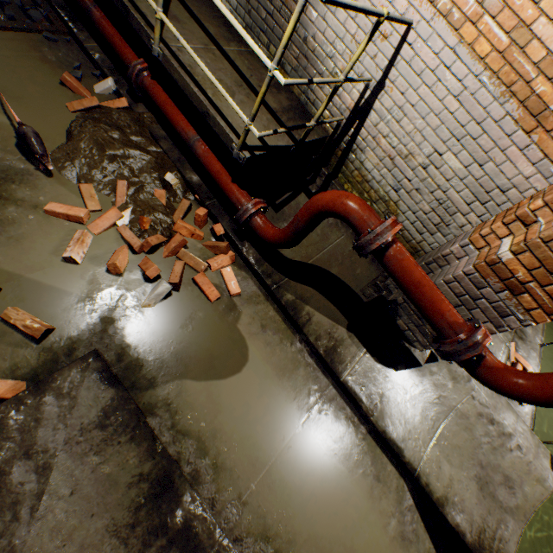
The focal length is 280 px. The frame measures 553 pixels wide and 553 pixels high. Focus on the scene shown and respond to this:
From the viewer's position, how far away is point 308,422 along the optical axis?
9.14ft

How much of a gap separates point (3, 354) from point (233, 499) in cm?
205

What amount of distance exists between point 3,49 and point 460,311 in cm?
547

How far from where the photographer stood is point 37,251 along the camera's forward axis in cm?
234

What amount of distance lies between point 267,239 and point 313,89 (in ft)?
6.35

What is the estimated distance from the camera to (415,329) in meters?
3.02

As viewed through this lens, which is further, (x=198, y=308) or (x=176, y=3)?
(x=176, y=3)

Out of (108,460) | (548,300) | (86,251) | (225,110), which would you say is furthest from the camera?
(225,110)

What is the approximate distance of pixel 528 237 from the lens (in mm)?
2086

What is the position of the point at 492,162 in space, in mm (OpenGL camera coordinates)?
(1940, 1030, -2488)

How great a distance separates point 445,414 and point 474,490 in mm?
832

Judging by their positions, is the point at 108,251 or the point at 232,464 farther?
the point at 108,251

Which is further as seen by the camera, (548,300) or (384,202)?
(384,202)

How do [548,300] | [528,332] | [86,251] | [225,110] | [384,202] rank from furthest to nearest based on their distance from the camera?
1. [528,332]
2. [384,202]
3. [225,110]
4. [86,251]
5. [548,300]

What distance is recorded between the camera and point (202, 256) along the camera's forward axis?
9.96ft

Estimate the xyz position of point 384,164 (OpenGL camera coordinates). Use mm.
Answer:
(1214, 1262, -3119)

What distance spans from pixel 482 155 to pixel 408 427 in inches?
114

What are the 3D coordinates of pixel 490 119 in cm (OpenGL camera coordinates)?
(183, 134, -237)

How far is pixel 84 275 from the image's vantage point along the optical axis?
2.43 m

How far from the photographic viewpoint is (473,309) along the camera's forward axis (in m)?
2.51

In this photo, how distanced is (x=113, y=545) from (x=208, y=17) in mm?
5004

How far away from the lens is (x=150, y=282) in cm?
266

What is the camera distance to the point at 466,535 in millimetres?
2918
